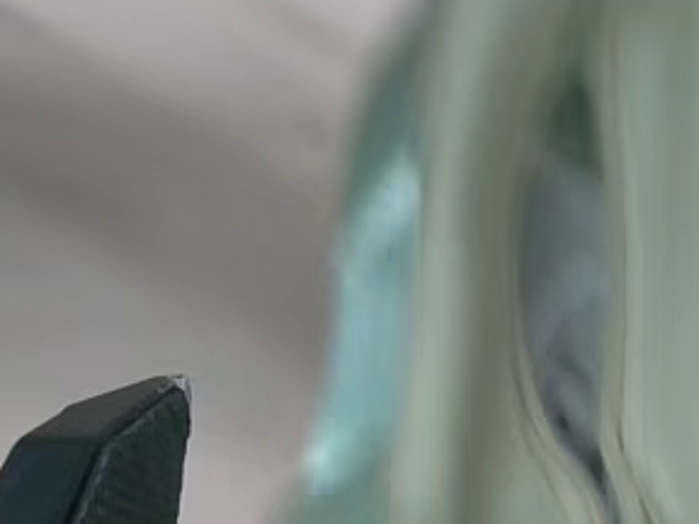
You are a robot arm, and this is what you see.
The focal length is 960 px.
**Question:** Between the point at 542,418 and the point at 629,23, which is nearer the lens?
**Answer:** the point at 542,418

**Question:** what depth is the pouch at 586,396 at
Measure in centimeters.
**Answer:** about 16.4 centimetres

**Question:** Which is the more faraway one, the point at 607,54 or the point at 520,362?
**Answer:** the point at 607,54

**Question:** Checking: how far is the point at 598,403 from my camera right now, in centimeters?
**Answer:** about 16.2 centimetres

**Question:** What's the camera's distance to the point at 593,289, in centimeters?
**Answer:** about 17.8 centimetres

**Question:** Tell me how far into the scene the point at 697,207 sits, measured from the camera. Measure in centimeters.
**Answer:** about 18.4 centimetres

**Question:** Distance, the point at 697,207 to the pouch at 586,396, in centimeters?
**Answer:** about 4.8 centimetres

